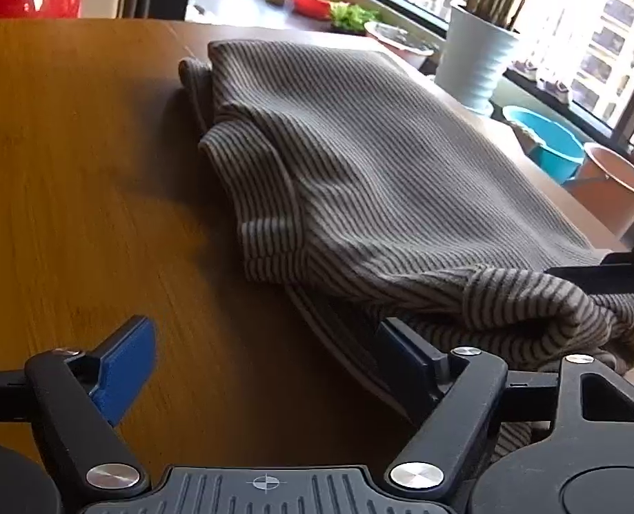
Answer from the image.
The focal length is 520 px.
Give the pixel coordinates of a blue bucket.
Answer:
(551, 138)
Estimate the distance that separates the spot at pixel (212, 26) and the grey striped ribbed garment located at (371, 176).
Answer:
316 millimeters
